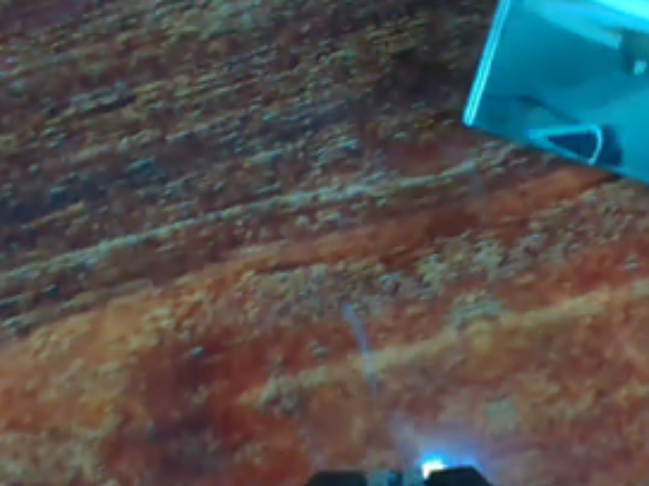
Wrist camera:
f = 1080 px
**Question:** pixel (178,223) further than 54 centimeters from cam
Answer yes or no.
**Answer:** no

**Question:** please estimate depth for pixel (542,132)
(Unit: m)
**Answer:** Roughly 0.392 meters.

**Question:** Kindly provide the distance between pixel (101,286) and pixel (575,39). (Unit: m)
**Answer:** Estimated: 0.199 meters.

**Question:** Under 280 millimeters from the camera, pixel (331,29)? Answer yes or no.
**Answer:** no

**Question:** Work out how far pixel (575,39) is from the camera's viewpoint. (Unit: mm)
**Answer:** 386 millimeters from the camera.

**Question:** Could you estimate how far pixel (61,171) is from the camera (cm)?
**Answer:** That's 41.3 centimeters.

